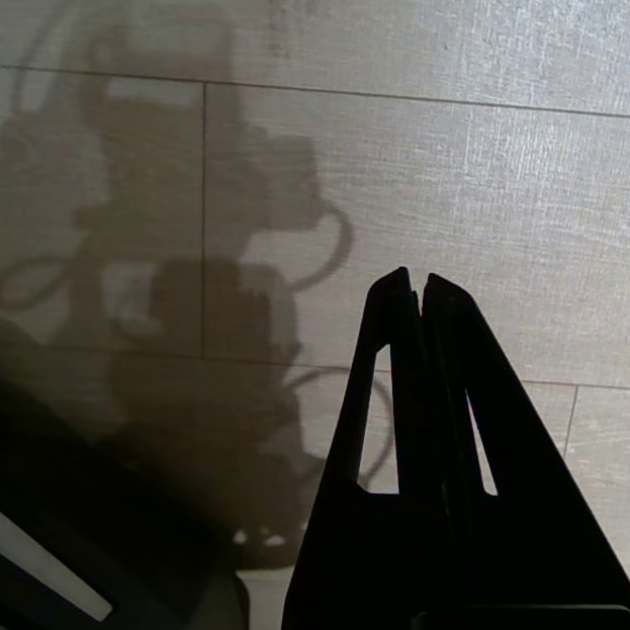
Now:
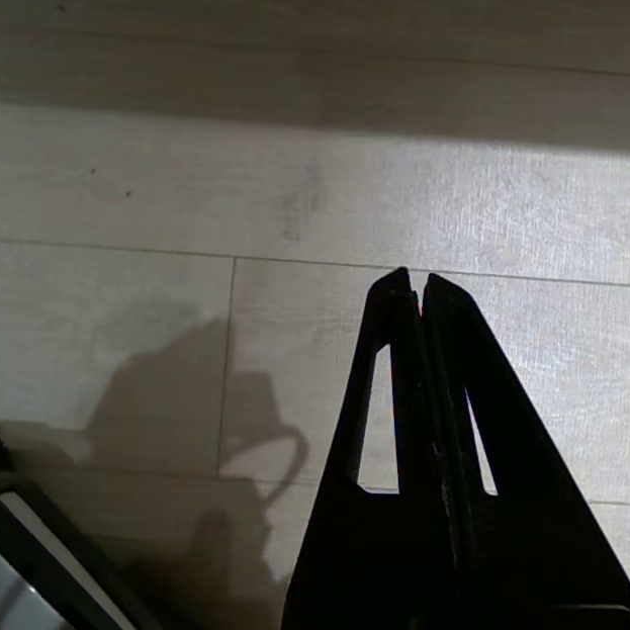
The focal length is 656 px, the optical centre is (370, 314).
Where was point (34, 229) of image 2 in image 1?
out of view
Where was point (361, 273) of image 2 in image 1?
[375, 106]
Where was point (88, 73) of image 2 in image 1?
out of view
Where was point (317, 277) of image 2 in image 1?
[315, 111]
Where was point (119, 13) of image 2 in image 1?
out of view
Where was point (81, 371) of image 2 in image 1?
[24, 233]
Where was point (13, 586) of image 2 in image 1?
out of view
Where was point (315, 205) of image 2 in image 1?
[310, 4]
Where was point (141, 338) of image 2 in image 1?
[92, 191]
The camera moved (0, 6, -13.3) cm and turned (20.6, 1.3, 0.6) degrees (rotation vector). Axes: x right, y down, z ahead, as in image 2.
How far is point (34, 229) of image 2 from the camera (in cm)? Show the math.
Match in image 1: out of view, so can't triangulate
Depth by eye: about 59.2 cm
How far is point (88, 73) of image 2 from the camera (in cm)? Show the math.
Match in image 1: out of view, so can't triangulate
Depth by eye: about 60.1 cm
